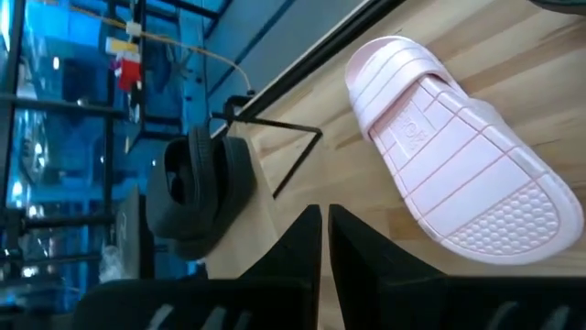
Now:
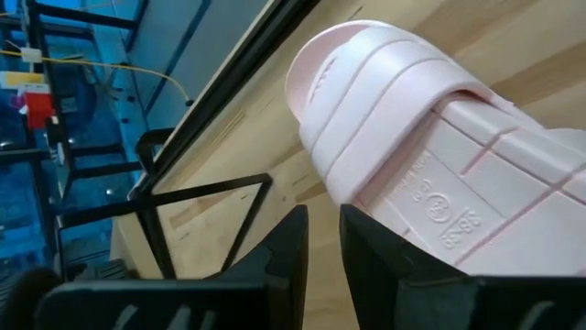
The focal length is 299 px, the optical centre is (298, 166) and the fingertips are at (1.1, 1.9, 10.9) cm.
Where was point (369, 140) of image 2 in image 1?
[384, 95]
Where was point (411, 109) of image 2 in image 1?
[406, 80]
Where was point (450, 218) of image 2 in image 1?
[415, 134]
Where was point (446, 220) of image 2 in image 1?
[413, 135]
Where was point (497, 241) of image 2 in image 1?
[432, 142]
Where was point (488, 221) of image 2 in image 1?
[430, 133]
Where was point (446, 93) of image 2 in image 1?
[424, 73]
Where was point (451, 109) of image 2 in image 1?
[425, 81]
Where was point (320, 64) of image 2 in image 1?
[367, 59]
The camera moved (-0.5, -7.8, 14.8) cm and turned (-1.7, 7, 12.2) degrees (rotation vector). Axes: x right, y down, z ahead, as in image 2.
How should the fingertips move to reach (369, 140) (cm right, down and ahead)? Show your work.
In image 1: (384, 95)
Lens distortion: small
Corrected for the turn = (384, 95) rotated by (1.7, -7, -12.2) degrees = (329, 75)
Disparity in y = 75 - 140 = -65 px
Pixels from centre = 75 - 166 = -91 px
Depth = (focal length × move down - pixels from centre × move ahead) / disparity = (299 × (-7.8) - (-91) × 14.8) / (-65) = (-2332.2 - (-1346.8)) / (-65) = -985.4 / (-65) = 15.2 cm
Right of the camera = (x - centre x) × depth / focal length = (369 - 298) × 15.2 / 299 = 3.6 cm
Down from the camera = (y - centre y) × depth / focal length = (140 - 166) × 15.2 / 299 = -1.3 cm
From the fingertips = (right, down, depth) - fingertips = (3.6, -1.3, 15.2) - (1.1, 1.9, 10.9) = (2.5, -3.2, 4.3) cm
Is that point where the fingertips would close? no
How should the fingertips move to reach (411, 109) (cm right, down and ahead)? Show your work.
In image 1: (406, 80)
Lens distortion: small
Corrected for the turn = (406, 80) rotated by (1.7, -7, -12.2) degrees = (347, 57)
Disparity in x = 347 - 411 = -64 px
Pixels from centre = 347 - 298 = 49 px
Depth = (focal length × move right - pixels from centre × move ahead) / disparity = (299 × (-0.5) - 49 × 14.8) / (-64) = (-149.5 - 725.2) / (-64) = -874.7 / (-64) = 13.7 cm
Right of the camera = (x - centre x) × depth / focal length = (411 - 298) × 13.7 / 299 = 5.2 cm
Down from the camera = (y - centre y) × depth / focal length = (109 - 166) × 13.7 / 299 = -2.6 cm
From the fingertips = (right, down, depth) - fingertips = (5.2, -2.6, 13.7) - (1.1, 1.9, 10.9) = (4.1, -4.5, 2.8) cm
Is that point where the fingertips would close? no
